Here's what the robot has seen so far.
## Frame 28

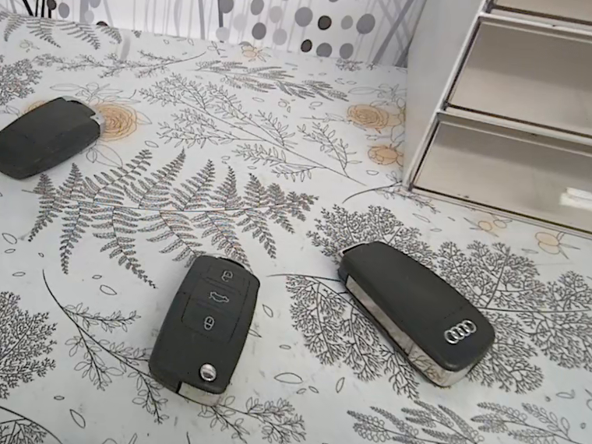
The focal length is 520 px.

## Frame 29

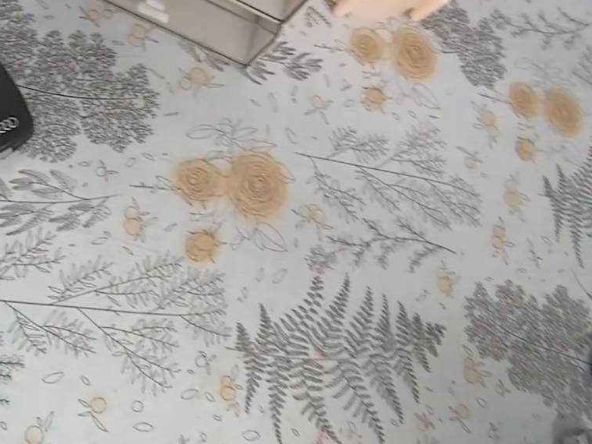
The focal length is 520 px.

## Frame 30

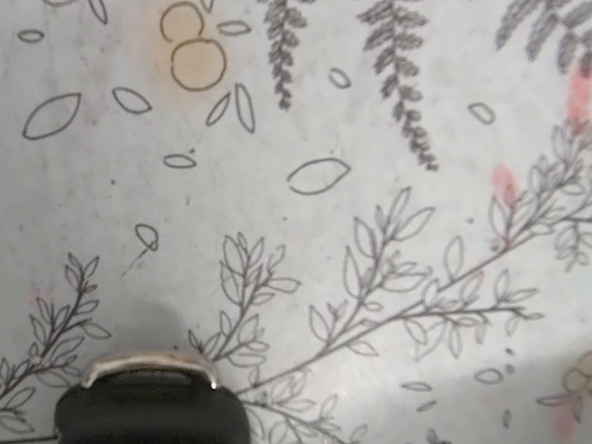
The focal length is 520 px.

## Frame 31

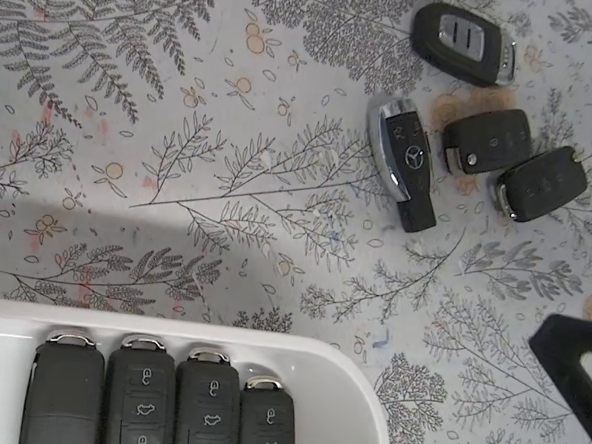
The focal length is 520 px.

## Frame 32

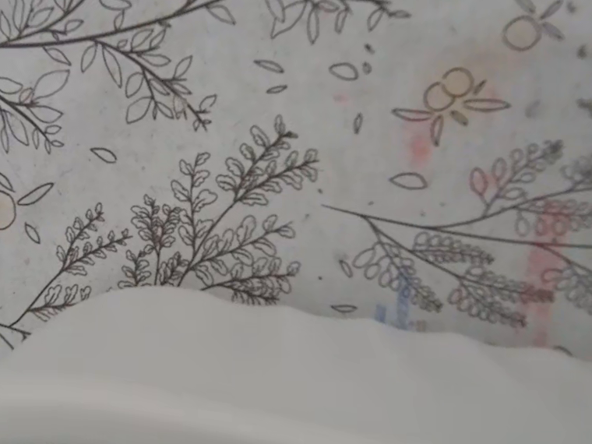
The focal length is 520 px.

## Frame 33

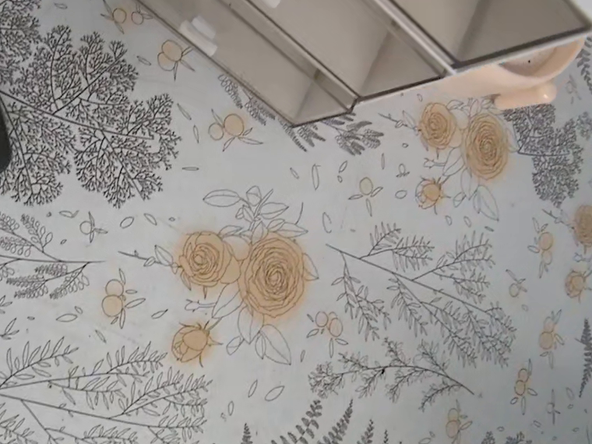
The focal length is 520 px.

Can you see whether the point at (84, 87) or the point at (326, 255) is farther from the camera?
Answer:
It would be the point at (326, 255).
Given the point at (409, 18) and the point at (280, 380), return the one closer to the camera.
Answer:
That would be the point at (409, 18).
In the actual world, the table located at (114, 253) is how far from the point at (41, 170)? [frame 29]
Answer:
That's roughly 6.3 cm.
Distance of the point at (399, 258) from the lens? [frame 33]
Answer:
33.9 cm, roughly.
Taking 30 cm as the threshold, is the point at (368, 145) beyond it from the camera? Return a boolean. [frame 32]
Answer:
false
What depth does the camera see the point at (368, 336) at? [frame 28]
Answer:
26.1 cm.
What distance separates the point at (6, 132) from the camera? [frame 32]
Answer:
The point at (6, 132) sits about 10.1 cm away.
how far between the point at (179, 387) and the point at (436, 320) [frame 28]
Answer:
Approximately 11.1 cm.
